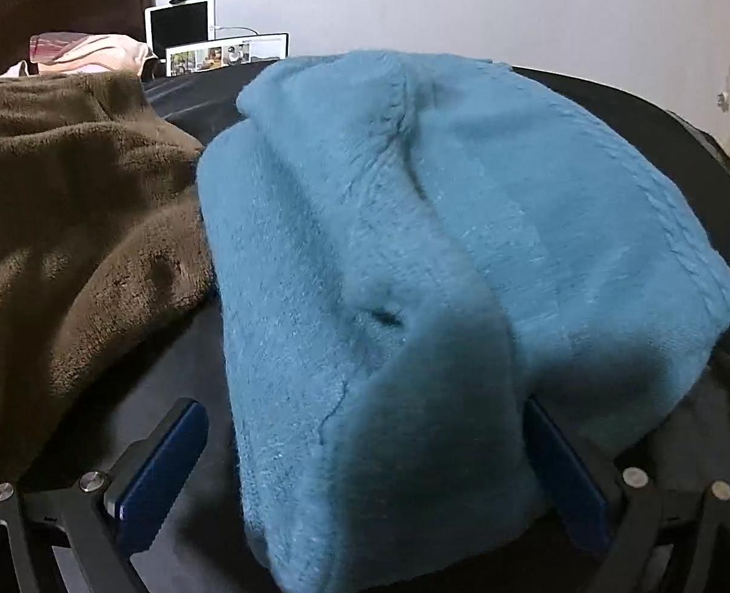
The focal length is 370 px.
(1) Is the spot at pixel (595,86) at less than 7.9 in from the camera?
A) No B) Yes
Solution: A
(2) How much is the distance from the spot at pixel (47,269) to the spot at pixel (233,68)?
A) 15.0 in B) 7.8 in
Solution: A
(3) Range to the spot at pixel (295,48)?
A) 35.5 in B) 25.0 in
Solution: A
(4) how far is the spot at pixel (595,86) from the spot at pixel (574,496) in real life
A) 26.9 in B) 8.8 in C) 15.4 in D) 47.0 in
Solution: A
